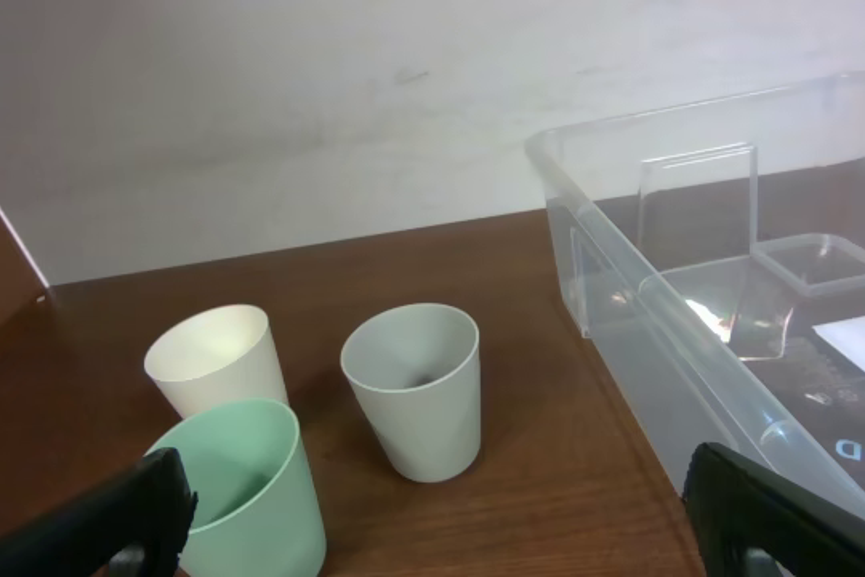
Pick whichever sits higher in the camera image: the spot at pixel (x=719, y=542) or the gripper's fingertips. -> the gripper's fingertips
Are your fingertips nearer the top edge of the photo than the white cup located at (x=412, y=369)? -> no
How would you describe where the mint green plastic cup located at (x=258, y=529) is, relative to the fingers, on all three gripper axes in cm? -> 7.6 cm to the left, then 11.1 cm down, then 7.7 cm forward
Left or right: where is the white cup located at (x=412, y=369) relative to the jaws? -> left
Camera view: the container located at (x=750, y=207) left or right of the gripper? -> right
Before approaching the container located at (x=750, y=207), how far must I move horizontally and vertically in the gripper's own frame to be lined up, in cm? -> 25.4 cm to the right, then 5.5 cm down
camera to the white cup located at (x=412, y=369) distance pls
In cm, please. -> about 33.2 cm
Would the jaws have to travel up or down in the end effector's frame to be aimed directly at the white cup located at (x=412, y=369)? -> down
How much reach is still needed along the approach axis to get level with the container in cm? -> about 34.5 cm
